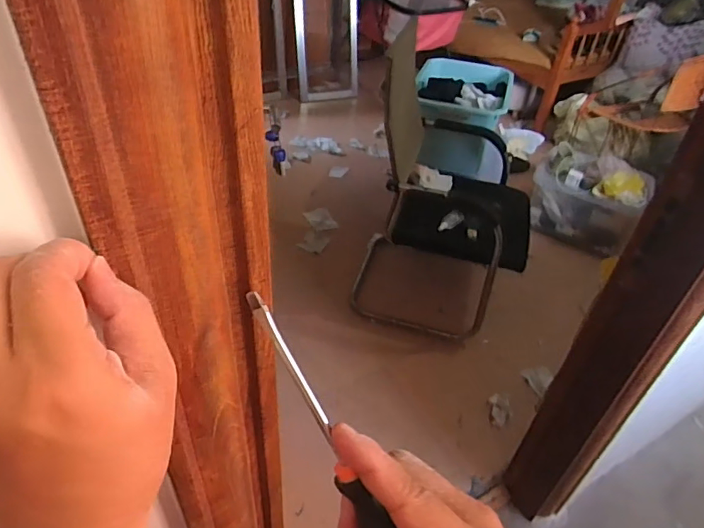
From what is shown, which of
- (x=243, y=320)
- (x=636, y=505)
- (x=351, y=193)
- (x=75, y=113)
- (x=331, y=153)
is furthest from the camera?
(x=331, y=153)

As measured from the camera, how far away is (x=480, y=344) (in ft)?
5.85

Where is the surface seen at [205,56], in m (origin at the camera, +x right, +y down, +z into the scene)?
(-0.066, -0.093, 0.217)

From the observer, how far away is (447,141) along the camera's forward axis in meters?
1.90

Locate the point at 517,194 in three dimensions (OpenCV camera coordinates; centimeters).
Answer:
(59.4, -25.5, 181.6)

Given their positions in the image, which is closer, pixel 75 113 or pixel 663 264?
pixel 75 113

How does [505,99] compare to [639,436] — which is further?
[505,99]

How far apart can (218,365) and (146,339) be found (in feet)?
0.40

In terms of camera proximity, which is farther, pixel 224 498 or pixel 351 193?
pixel 351 193

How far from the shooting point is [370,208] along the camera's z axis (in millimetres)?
2315

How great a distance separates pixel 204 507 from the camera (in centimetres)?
40.6

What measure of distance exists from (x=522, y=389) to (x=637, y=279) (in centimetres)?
80.2

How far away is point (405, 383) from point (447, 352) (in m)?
0.20

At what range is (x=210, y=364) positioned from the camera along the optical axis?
315 mm

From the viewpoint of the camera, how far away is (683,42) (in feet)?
7.54

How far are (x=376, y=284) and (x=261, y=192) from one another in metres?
1.77

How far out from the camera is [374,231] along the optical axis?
2304 mm

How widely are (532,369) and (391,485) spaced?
1577mm

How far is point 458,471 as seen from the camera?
5.007 feet

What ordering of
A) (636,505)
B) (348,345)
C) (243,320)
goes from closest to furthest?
1. (243,320)
2. (636,505)
3. (348,345)

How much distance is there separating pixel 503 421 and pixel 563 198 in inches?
40.41

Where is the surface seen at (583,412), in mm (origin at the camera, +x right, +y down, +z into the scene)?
(509, 326, 1134)

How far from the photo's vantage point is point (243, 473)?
43.2cm
